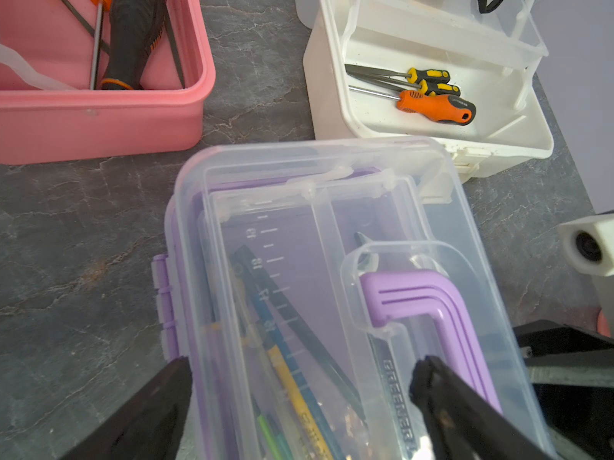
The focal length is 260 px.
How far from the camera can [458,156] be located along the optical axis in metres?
0.244

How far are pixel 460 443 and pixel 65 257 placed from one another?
231 mm

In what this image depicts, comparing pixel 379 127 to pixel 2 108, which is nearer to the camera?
pixel 2 108

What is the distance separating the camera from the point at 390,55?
0.325 meters

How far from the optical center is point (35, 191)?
17.1 centimetres

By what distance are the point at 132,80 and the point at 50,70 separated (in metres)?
0.065

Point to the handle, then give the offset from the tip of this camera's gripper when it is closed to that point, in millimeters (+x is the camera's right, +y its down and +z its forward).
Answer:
(418,294), offset (49, -24, 14)

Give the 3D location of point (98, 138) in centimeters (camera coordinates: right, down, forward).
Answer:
(-13.8, -5.7, 16.6)

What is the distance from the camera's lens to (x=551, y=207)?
404 mm

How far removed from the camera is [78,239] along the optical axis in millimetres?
174

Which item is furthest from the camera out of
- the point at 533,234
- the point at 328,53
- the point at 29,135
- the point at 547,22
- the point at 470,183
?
the point at 547,22

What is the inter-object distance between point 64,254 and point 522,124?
46.8 centimetres

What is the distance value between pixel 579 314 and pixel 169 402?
0.508 m

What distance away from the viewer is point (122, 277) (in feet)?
0.586

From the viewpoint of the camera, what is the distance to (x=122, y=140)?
0.175 m

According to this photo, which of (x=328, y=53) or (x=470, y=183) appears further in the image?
(x=470, y=183)

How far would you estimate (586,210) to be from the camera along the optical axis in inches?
17.40

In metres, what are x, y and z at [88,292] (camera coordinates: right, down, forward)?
(-0.147, 0.040, 0.170)
